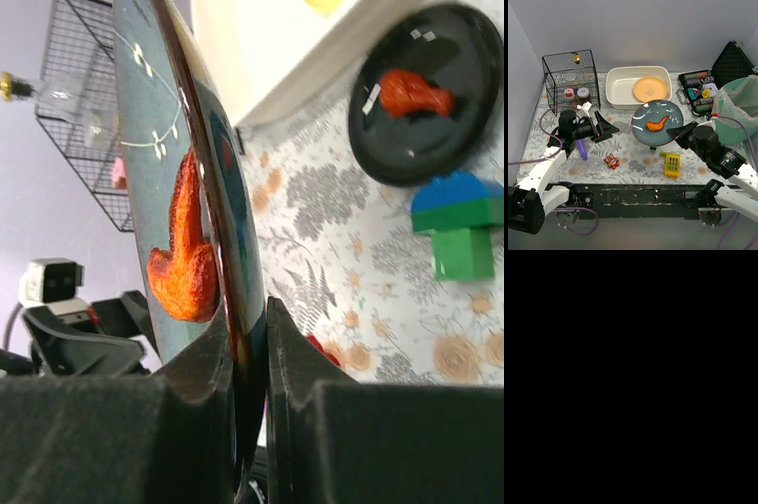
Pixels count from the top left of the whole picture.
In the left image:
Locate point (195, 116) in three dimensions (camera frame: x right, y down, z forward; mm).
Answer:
(-13, -31, 96)

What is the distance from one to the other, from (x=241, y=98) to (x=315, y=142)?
13.3 centimetres

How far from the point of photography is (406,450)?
1.19 inches

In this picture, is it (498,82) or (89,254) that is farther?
(89,254)

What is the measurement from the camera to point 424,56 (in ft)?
1.155

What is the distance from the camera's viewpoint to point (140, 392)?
34 mm

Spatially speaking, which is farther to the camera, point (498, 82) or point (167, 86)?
point (498, 82)

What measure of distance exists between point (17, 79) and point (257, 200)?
1.114ft

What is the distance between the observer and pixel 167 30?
9.9 cm

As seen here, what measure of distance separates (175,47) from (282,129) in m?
0.449

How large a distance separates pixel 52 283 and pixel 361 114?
1.139ft

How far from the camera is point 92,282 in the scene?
814mm

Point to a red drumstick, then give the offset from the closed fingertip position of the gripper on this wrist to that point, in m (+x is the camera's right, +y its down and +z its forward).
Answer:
[428,94], offset (0.144, -0.150, 0.187)

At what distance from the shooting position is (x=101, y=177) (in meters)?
0.838

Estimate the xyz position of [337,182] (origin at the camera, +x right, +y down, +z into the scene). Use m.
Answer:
(0.094, -0.076, 0.450)

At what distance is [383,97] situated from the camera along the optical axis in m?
0.363

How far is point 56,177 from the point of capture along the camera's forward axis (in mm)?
822

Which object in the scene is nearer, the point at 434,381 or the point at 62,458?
the point at 62,458
